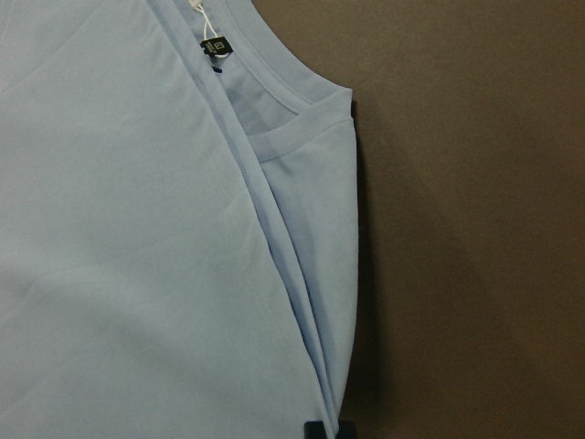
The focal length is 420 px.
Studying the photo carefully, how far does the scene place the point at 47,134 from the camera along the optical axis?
31.0 cm

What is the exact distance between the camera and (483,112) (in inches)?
7.68

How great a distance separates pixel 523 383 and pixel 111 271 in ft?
0.739

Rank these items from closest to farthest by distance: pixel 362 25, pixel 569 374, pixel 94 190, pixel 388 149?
pixel 569 374
pixel 388 149
pixel 362 25
pixel 94 190

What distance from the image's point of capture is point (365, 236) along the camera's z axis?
20.4 cm

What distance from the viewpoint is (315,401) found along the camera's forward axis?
0.179 m

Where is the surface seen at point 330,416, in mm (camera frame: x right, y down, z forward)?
(15, 79, 167)

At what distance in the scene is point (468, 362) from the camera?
0.176 metres

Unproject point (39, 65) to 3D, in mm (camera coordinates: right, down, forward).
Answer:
(-200, -120, 331)

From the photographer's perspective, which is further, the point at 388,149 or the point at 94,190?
the point at 94,190

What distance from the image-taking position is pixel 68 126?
0.303m

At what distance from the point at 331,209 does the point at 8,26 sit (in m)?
0.343

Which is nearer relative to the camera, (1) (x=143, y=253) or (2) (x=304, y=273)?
(2) (x=304, y=273)

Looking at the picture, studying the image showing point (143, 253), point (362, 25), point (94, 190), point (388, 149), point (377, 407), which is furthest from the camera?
point (94, 190)

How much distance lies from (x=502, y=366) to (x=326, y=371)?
0.234 feet

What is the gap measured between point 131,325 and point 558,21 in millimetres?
268

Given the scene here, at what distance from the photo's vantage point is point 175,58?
27.6 centimetres

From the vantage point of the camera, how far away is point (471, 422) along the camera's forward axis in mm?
171

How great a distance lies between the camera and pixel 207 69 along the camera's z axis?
0.263 m

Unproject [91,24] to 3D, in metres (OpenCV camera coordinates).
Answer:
(-0.152, -0.146, 0.317)

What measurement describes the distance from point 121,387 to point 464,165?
21.8cm

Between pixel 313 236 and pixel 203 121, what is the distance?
0.338ft
